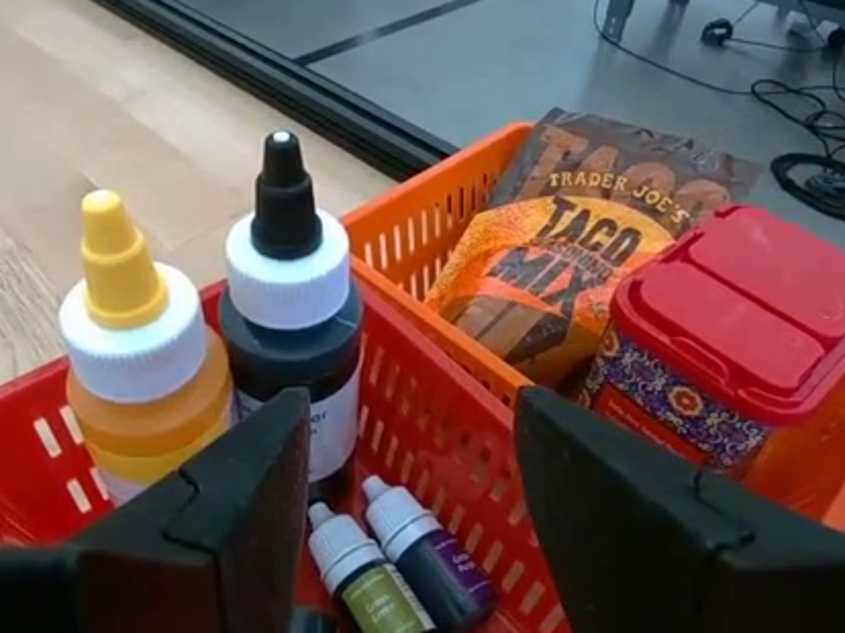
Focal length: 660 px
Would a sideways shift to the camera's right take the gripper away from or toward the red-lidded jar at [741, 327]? toward
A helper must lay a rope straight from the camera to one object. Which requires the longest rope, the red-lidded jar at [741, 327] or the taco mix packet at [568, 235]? the taco mix packet
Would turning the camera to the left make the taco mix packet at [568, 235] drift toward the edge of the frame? yes
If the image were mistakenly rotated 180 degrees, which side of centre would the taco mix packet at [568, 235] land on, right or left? left
